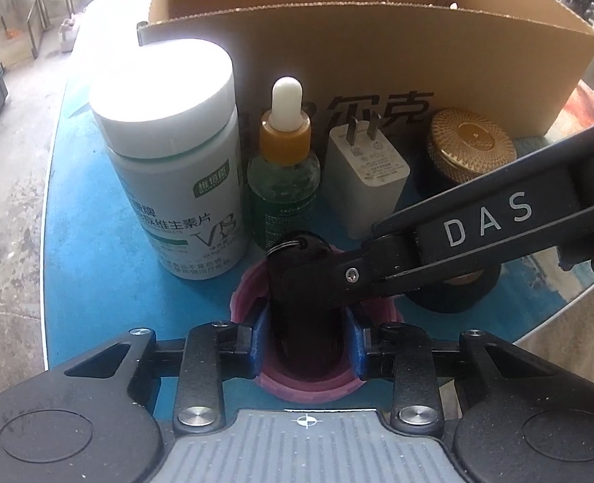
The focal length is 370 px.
Distance to point 24,22 exceeds distance to point 129,156 by how much? I need it in centimeters. Say it as you would aloud.
=> One hundred centimetres.
Distance to point 66,353 exceeds distance to point 113,152 by how much? I need it in centimeters. Say it as you would aloud.
=> Four centimetres.
Distance to point 13,250 exceeds distance to point 143,256 by how much? I need it in centimeters. Say it as you would aloud.
=> Forty-five centimetres.
how far apart point 143,256 and point 13,250
I need it in centimeters. Say it as you would aloud.
=> Sixty-nine centimetres.
